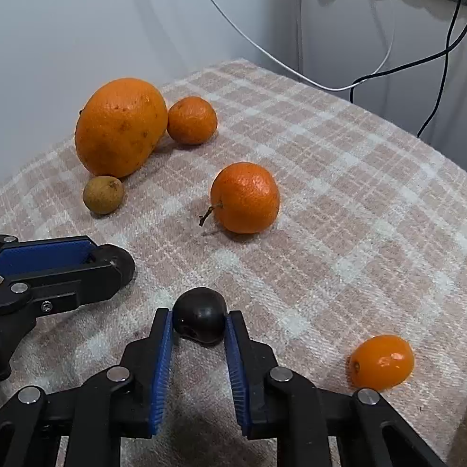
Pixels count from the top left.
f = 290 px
To make the mandarin @ (245, 196) as far from the camera as the kumquat @ (381, 361), which way would the mandarin @ (245, 196) need to move, away from the camera or toward the camera?
Answer: toward the camera
Explaining to a person looking back at the camera: is the large orange @ (121, 126) on their right or left relative to the kumquat @ (381, 361)?
Answer: right
Scanning the picture right to left like Arabic text, which would you reach first, the kumquat @ (381, 361) or the mandarin @ (245, 196)?
Answer: the kumquat
First claim: the kumquat @ (381, 361) is not nearer the camera than the mandarin @ (245, 196). Second claim: the mandarin @ (245, 196) is not nearer the camera than the kumquat @ (381, 361). Which is accurate, the first claim or the second claim?
Answer: the second claim
Which would survive longer if the image were gradually cropped from the left: the large orange @ (121, 126) or the mandarin @ (245, 196)?
Answer: the mandarin
If the picture loses rows of pixels from its top, does the longan @ (103, 194) outlast the kumquat @ (381, 361)?
Answer: no
